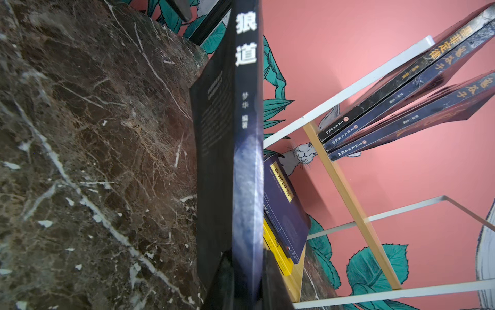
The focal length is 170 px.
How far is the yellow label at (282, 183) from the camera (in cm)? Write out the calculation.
True span ≈ 9.1 cm
Edges: (272, 163), (291, 199)
Span in the image = √((291 − 272)² + (199 − 163)²) = 41 px
Depth = focal length × true span / span in the image = 170 × 9.1 / 41 = 37.7 cm
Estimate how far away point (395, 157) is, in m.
0.51
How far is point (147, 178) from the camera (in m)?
0.24
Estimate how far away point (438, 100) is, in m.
0.20
